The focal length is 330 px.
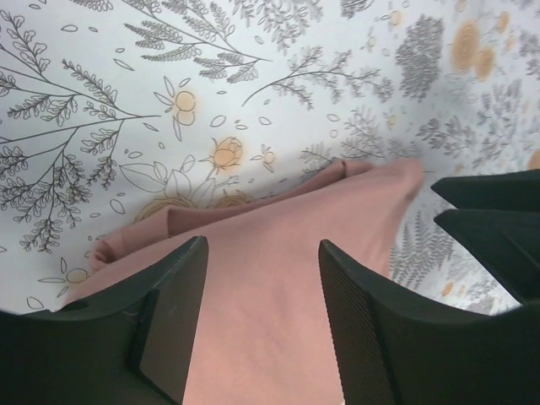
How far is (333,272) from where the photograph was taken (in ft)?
0.38

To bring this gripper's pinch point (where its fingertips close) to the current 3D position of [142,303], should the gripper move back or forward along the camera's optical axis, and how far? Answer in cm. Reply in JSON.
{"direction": "back", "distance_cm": 7.3}

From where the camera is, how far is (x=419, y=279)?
0.38 meters

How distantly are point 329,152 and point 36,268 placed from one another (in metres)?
0.19

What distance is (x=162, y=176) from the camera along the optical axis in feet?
0.58

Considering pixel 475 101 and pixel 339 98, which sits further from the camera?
pixel 475 101

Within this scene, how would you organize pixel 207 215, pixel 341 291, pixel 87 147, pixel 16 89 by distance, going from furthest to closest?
pixel 207 215, pixel 87 147, pixel 16 89, pixel 341 291

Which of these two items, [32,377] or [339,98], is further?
[339,98]

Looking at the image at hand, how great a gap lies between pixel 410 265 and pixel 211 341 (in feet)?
0.80

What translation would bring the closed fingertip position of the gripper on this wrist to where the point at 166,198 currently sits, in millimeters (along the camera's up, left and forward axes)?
(22, 52, 34)

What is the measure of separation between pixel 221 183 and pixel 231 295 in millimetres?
68

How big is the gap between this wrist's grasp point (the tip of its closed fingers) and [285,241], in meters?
0.06

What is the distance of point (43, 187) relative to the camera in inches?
5.91

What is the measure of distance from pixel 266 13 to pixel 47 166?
13.6 cm

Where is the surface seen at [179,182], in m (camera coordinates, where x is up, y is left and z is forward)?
(0.013, 0.047, 0.184)

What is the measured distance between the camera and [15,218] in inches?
5.84

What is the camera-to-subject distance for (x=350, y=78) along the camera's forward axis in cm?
22.5

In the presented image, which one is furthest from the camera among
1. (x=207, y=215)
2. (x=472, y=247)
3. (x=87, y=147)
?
(x=472, y=247)

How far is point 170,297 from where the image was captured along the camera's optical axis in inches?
3.72

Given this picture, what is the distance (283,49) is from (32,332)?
188 millimetres

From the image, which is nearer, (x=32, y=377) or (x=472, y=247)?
(x=32, y=377)

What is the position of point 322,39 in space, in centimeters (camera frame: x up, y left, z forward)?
(10.3, -3.7, 20.3)

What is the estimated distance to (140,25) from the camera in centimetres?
15.0

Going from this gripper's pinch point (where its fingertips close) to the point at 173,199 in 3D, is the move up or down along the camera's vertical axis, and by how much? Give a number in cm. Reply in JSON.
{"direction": "up", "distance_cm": 2.1}

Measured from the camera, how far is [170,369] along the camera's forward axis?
0.311 ft

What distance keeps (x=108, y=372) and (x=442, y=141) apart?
0.33m

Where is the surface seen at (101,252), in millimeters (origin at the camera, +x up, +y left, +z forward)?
(-24, 82, 167)
